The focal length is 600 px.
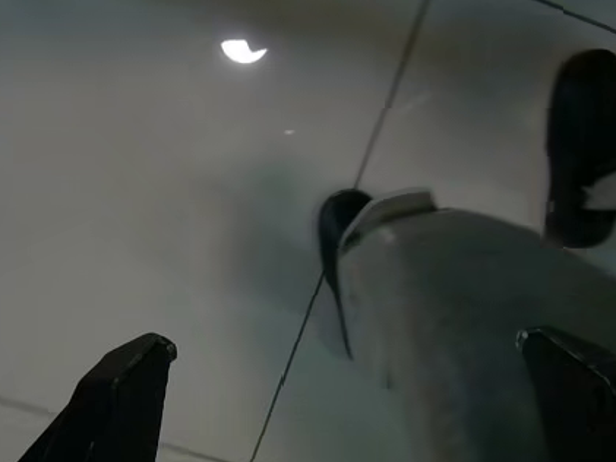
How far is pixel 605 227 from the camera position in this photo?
0.575 metres

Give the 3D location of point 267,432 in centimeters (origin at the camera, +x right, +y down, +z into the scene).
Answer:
(-4.5, 22.0, 63.6)

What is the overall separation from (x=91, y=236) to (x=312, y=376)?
0.871ft

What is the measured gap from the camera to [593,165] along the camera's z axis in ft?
1.808

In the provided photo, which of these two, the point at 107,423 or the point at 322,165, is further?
the point at 322,165

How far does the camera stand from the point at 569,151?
569 mm

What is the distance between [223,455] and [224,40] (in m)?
0.428

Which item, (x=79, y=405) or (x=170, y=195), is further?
(x=170, y=195)

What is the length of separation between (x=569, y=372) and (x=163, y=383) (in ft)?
0.227

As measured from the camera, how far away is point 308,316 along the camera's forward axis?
603mm

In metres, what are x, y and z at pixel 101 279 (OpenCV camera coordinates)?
(-0.206, 0.049, 0.584)

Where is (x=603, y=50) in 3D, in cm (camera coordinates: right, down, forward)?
(27.3, -16.7, 56.9)

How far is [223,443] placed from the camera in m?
0.632

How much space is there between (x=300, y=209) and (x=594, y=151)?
27.5 cm

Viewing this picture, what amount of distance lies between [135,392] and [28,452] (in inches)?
0.71

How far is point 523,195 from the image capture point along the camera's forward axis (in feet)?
1.997

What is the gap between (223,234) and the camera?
58.5 cm

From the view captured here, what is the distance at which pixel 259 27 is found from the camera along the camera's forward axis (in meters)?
0.547

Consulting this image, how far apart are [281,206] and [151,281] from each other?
5.92 inches

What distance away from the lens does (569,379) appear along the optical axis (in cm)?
9.4

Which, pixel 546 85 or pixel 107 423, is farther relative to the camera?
pixel 546 85
